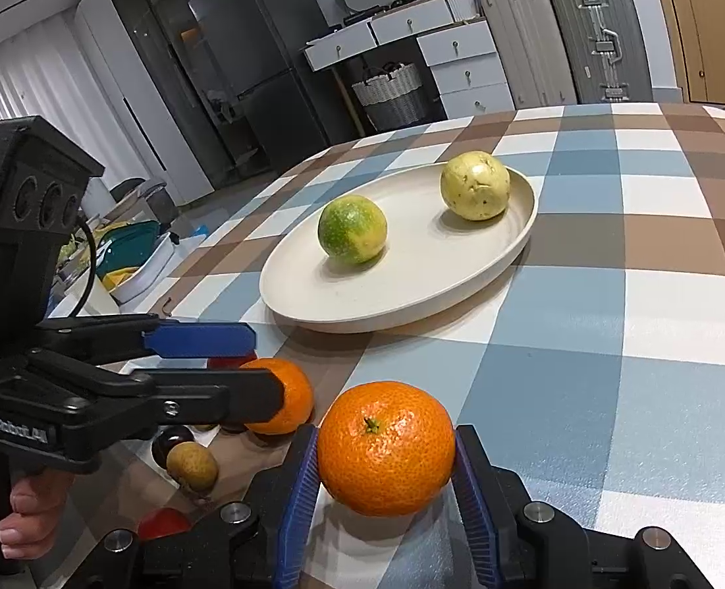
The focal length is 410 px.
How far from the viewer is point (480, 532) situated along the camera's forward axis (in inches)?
2.84

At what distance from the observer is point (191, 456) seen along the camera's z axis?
17.4 centimetres

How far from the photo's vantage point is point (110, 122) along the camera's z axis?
2910 mm

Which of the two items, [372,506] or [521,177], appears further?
[521,177]

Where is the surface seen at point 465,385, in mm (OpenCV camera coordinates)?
(46, 40, 174)

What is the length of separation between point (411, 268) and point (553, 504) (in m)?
0.175

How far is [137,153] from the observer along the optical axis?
125.14 inches

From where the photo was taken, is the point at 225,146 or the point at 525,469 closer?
the point at 525,469

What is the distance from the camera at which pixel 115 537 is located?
6.0 cm

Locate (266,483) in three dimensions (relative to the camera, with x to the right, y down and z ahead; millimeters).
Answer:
(-24, 45, 87)

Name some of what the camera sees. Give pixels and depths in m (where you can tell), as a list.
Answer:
- yellow fruit [475,186]: 0.244 m
- orange [288,393]
- green citrus [351,230]: 0.261 m
- cream plate [301,298]: 0.283 m

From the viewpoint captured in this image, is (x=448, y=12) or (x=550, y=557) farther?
(x=448, y=12)

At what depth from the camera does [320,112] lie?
217.3 centimetres

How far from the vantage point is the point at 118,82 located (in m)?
2.682

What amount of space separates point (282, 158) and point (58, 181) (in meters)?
2.525

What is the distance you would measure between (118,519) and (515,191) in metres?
0.336

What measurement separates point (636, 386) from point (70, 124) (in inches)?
156.68

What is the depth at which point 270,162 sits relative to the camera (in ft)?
8.334
